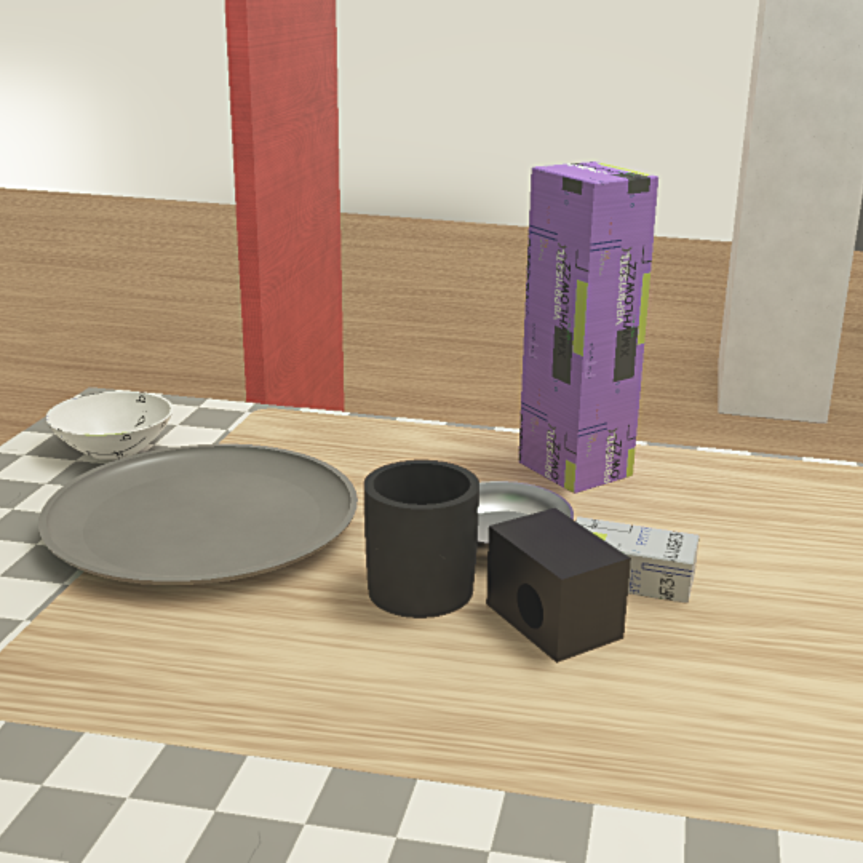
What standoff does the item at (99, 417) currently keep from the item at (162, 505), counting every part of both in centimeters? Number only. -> 1
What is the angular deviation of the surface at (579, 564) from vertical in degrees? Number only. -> 88
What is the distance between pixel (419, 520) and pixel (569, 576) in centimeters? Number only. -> 8
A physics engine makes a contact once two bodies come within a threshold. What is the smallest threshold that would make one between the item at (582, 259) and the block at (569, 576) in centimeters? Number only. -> 12
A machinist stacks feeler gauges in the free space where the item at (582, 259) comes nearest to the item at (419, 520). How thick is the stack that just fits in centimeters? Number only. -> 12
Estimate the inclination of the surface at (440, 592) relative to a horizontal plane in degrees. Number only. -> 87
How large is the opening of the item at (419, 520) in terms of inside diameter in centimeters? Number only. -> 5
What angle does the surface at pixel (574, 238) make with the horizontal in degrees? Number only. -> 90
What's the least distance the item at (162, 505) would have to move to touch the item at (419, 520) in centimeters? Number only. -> 3
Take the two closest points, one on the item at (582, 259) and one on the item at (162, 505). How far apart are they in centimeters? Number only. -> 12
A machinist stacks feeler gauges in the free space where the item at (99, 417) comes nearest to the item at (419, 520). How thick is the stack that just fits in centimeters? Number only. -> 21
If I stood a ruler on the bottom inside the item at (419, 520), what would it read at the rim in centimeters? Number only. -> 6
